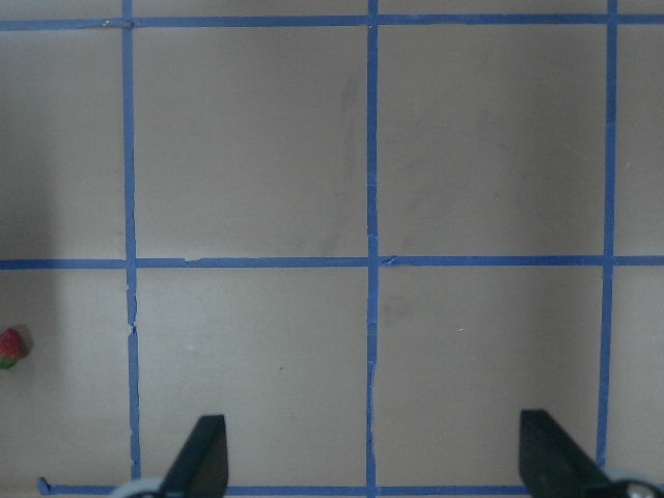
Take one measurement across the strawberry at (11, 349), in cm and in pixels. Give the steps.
True size ≈ 3.7 cm
Opposite edges: (11, 329), (11, 365)
Size in the image = 365 - 329 = 36 px
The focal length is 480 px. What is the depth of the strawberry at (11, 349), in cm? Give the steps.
Distance = focal length * true size / size in the image = 480 * 3.7 / 36 = 49.3 cm
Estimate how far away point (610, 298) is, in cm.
48.4
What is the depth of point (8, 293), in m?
0.49
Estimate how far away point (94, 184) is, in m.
0.48
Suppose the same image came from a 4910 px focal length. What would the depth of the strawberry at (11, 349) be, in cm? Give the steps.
Distance = focal length * true size / size in the image = 4910 * 3.7 / 36 = 504.6 cm
